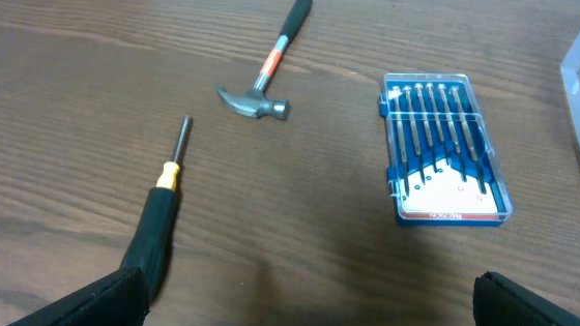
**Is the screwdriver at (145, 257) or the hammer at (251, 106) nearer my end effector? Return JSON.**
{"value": "screwdriver"}

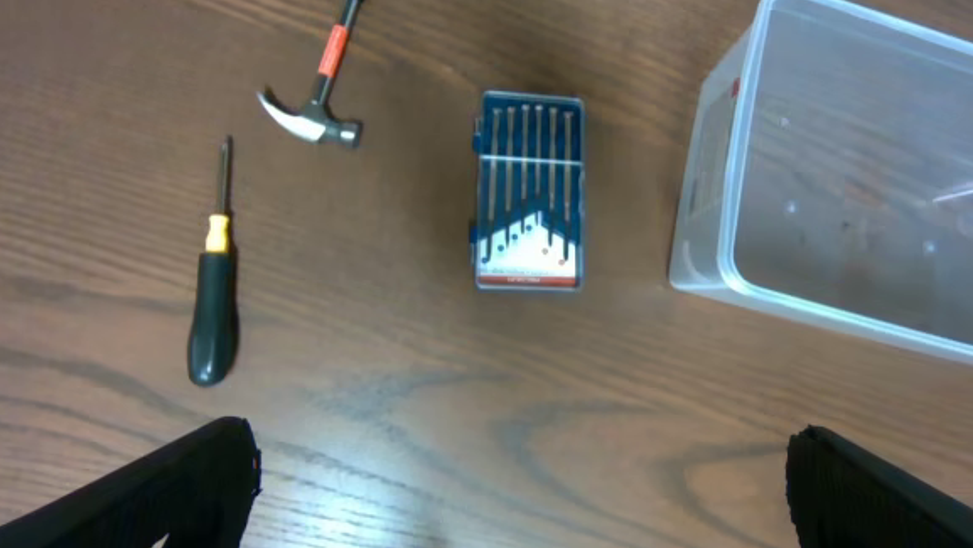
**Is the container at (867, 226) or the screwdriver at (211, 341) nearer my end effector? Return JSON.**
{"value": "screwdriver"}

